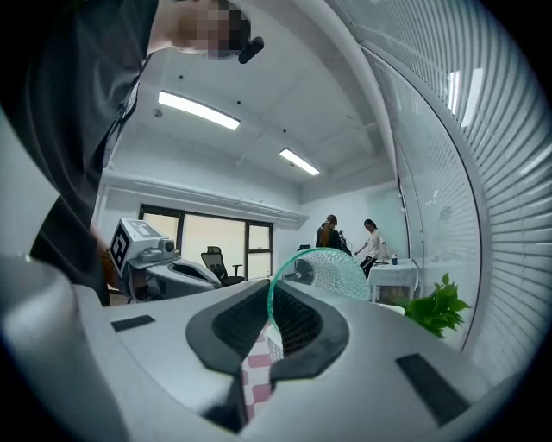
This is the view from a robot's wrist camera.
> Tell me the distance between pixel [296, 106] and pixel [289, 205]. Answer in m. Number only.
3.00
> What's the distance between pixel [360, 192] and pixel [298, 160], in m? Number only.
2.03
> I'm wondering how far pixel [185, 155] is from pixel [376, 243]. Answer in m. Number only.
4.55
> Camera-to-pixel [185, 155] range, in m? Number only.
2.52
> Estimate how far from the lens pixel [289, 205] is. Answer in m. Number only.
4.46
